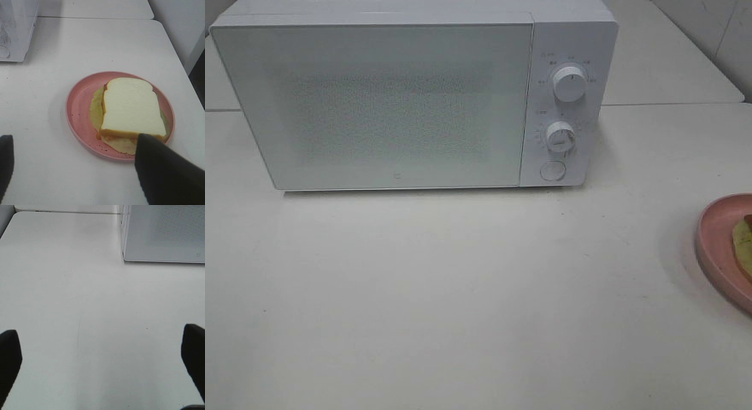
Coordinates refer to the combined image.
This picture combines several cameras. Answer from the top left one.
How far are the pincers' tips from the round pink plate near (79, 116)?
30.6cm
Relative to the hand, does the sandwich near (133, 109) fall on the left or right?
right
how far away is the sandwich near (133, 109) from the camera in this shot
38.3cm
